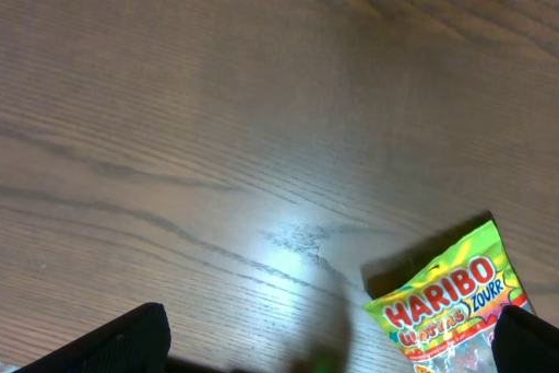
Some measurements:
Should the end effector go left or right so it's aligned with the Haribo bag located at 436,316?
right
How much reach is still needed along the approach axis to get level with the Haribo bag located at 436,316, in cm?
17.3
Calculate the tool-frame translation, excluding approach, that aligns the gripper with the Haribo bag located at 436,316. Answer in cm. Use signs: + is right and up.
[10.0, -16.9]
